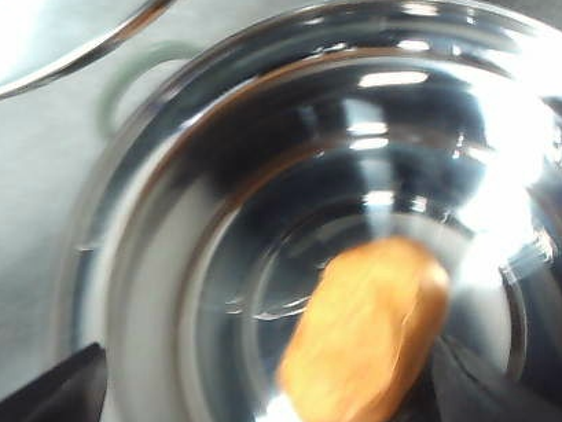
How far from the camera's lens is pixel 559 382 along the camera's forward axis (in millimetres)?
271

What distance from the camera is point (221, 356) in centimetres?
31.6

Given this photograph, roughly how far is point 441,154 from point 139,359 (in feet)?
0.546

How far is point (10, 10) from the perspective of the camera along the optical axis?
0.497m

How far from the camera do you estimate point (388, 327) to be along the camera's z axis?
0.792ft

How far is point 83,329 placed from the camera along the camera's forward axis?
24.7 cm

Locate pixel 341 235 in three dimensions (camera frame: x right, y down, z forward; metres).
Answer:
(0.032, 0.013, 0.329)

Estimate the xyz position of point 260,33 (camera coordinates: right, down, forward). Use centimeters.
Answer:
(-0.9, -7.6, 26.7)

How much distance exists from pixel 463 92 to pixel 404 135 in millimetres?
43

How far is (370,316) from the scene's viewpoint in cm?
24.3

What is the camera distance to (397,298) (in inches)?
9.68

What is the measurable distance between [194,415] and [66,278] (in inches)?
3.50

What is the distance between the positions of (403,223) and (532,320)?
7.6 cm

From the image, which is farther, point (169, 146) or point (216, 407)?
point (216, 407)

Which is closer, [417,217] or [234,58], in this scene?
[234,58]

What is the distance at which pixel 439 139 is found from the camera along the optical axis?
28.9 centimetres

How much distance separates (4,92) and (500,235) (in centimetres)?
37.0

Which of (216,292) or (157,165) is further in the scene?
(216,292)

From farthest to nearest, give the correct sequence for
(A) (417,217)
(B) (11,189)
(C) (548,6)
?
(B) (11,189), (C) (548,6), (A) (417,217)

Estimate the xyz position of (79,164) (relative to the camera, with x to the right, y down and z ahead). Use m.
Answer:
(-0.140, -0.032, 0.429)

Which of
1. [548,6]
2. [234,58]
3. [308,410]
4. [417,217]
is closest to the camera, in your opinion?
[308,410]

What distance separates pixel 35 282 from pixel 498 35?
0.319 meters

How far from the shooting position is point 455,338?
0.979 feet
